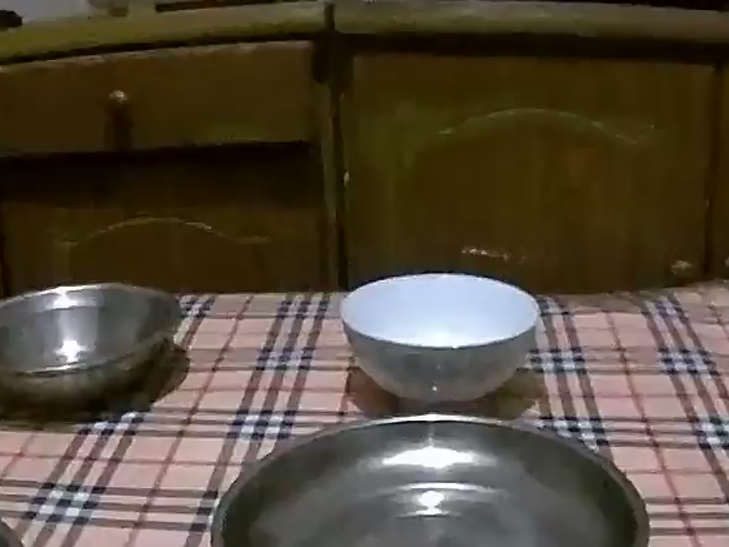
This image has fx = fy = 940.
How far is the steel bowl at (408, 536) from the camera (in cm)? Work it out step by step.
Real size ≈ 20.8 cm
Edge pixels: (211, 537), (645, 537)
Apparent size = 645 - 211 = 434 px
Distance from the camera = focal length · real size / apparent size = 940 · 20.8 / 434 = 45.1 cm
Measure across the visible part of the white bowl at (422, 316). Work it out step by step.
Real size ≈ 11.4 cm
Edge pixels: (346, 339), (533, 339)
Apparent size = 533 - 346 = 187 px
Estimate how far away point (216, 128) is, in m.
0.890
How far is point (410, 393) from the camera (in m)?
0.579
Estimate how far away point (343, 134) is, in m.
0.902
